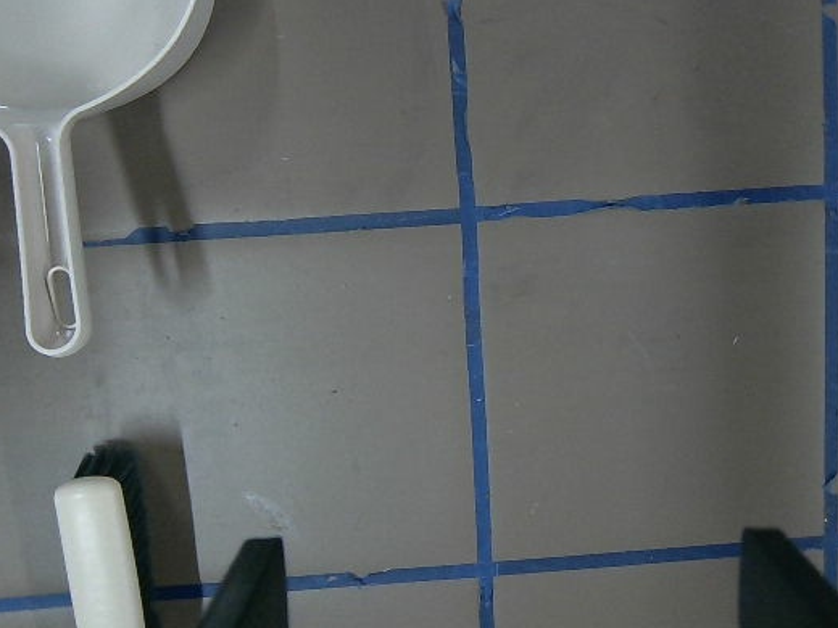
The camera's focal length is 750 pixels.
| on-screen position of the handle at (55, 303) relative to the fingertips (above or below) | above |
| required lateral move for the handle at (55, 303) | left |
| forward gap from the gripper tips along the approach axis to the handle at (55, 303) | 24.1 cm |
